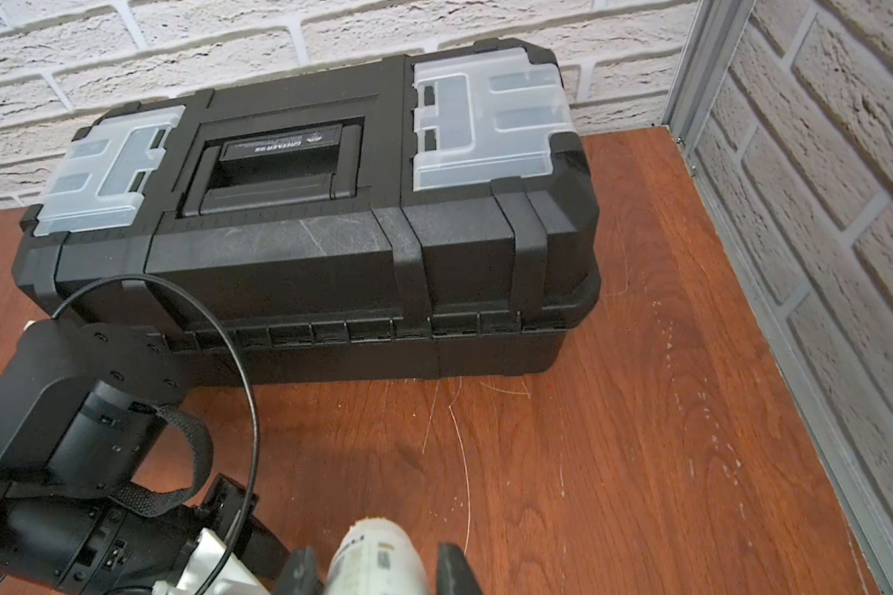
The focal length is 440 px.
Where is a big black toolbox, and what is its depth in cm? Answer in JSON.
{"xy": [370, 207], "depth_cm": 25.9}
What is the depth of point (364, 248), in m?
0.26
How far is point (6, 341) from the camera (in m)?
0.53
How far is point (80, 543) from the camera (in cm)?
19.9
